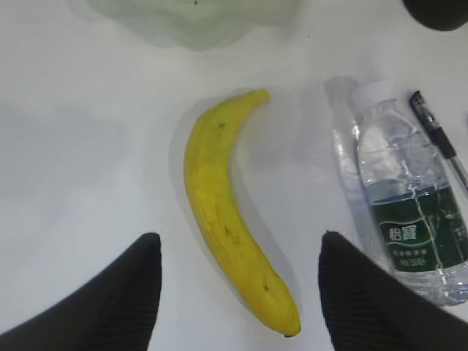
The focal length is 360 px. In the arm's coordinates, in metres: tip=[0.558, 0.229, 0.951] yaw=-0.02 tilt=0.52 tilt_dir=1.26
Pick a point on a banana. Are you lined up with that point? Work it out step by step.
Banana: pixel (227, 220)
Spot straight below the gripper: (205, 231)
Error right in the image ≈ 0.015 m
Error up in the image ≈ 0.008 m
Image right, in the arm's axes = (cos(yaw), sin(yaw)) = (cos(-0.02), sin(-0.02)) = (1.000, -0.020)
Image up, in the arm's axes = (-sin(yaw), cos(yaw)) = (0.020, 1.000)
Move = error right × image right + error up × image up = 0.015 × (1.000, -0.020) + 0.008 × (0.020, 1.000) = (0.015, 0.008) m
Target = tip + move = (0.558, 0.229) + (0.015, 0.008) = (0.573, 0.237) m
Distance to move = √(0.015² + 0.008²) = 0.017 m
Lined up (within 0.02 m)? 0.017 < 0.02, so yes
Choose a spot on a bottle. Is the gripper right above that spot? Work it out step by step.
Bottle: pixel (409, 212)
Spot straight below the gripper: (205, 231)
Error right in the image ≈ 0.149 m
Error up in the image ≈ 0.016 m
Image right, in the arm's axes = (cos(yaw), sin(yaw)) = (cos(-0.02), sin(-0.02)) = (1.000, -0.020)
Image up, in the arm's axes = (-sin(yaw), cos(yaw)) = (0.020, 1.000)
Move = error right × image right + error up × image up = 0.149 × (1.000, -0.020) + 0.016 × (0.020, 1.000) = (0.149, 0.013) m
Target = tip + move = (0.558, 0.229) + (0.149, 0.013) = (0.707, 0.242) m
Distance to move = √(0.149² + 0.013²) = 0.150 m
Lined up (within 0.02 m)? 0.150 ≥ 0.02, so no
